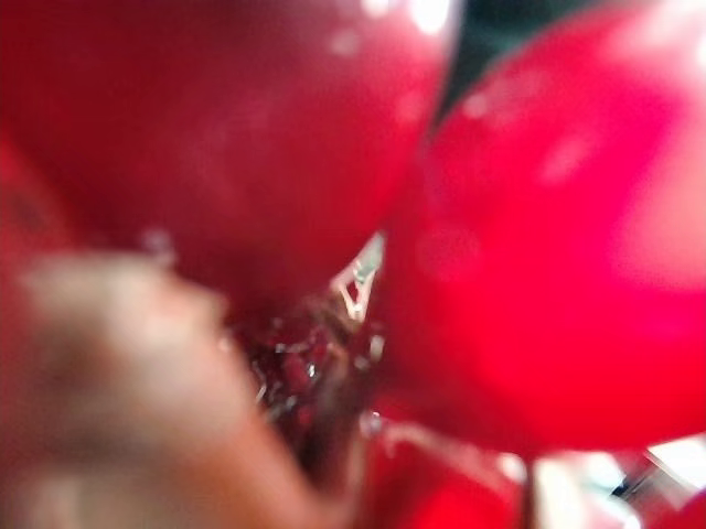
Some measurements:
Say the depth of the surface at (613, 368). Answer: The depth is 9.6 cm.
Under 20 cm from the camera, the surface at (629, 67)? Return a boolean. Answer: True
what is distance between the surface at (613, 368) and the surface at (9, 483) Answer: Straight line: 13.8 cm.
